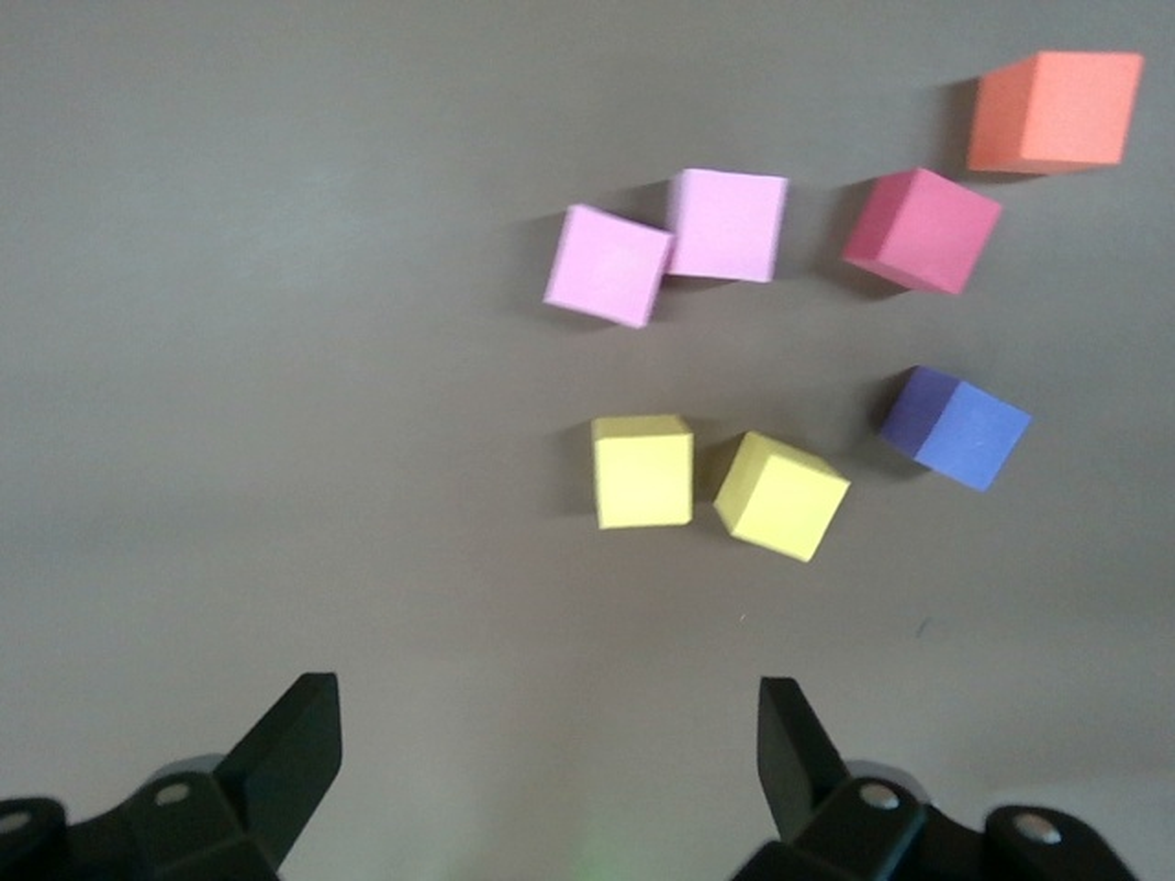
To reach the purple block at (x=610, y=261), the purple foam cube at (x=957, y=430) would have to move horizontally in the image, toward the left.
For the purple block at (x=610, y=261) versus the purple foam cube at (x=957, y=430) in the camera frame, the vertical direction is up.
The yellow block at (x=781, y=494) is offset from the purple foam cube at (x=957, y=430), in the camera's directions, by 11.7 cm left, 4.3 cm down and 0.6 cm forward.
